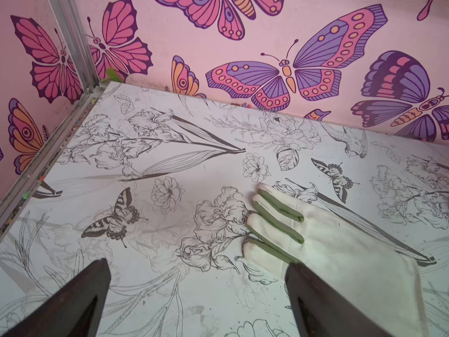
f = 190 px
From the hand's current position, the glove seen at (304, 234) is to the right.
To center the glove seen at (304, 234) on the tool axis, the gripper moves 6.2 inches to the right and 5.0 inches down.
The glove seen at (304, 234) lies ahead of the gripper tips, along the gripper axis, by 5.8 inches.
